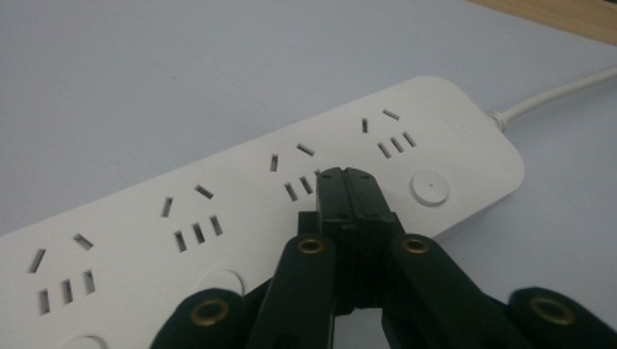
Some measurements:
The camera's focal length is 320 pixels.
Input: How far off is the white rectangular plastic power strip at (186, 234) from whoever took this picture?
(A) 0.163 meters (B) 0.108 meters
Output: (B)
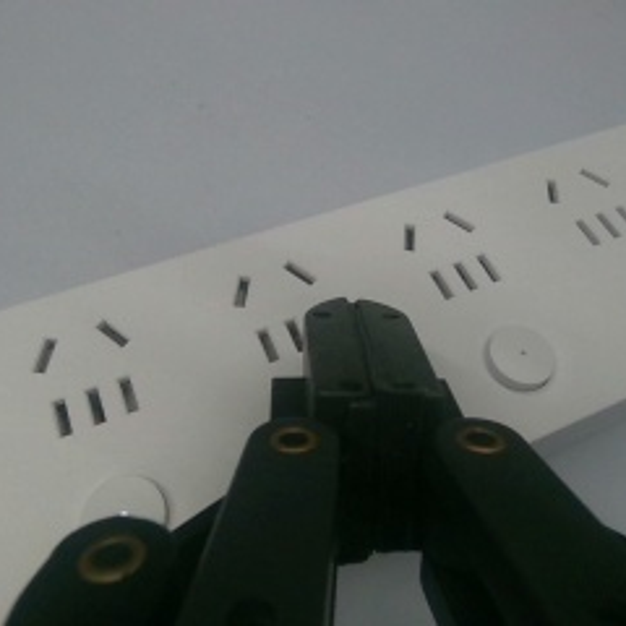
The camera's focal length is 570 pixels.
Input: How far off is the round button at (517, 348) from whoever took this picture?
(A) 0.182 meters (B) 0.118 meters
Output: (B)
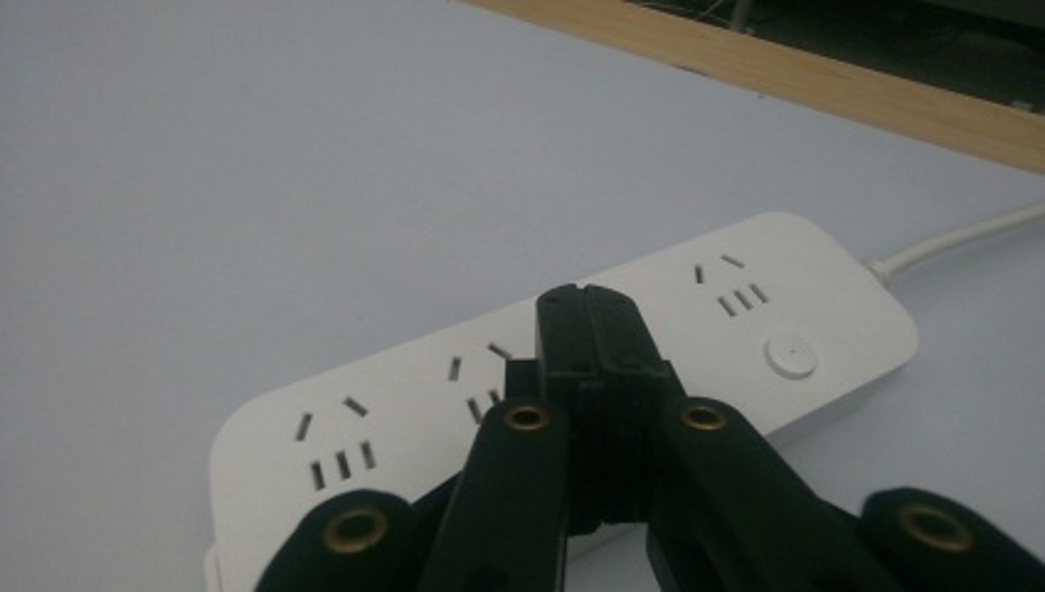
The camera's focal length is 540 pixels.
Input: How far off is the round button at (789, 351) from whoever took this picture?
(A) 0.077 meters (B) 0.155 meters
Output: (B)
